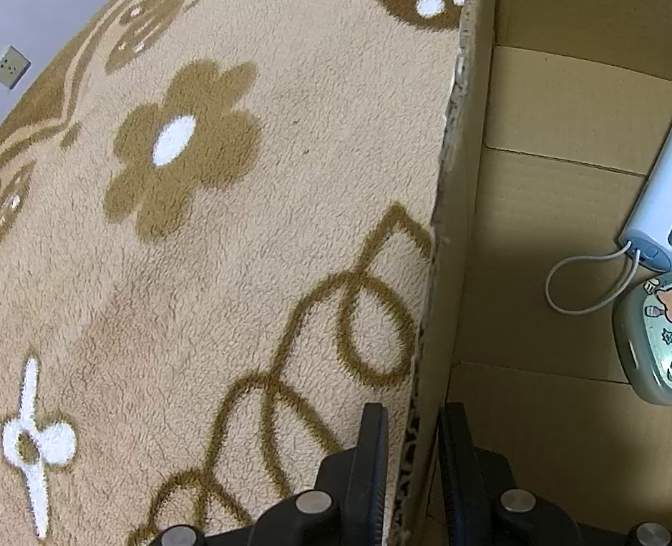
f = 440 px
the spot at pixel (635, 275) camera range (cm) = 15.4
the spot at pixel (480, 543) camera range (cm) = 6.2
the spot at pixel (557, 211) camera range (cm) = 17.3
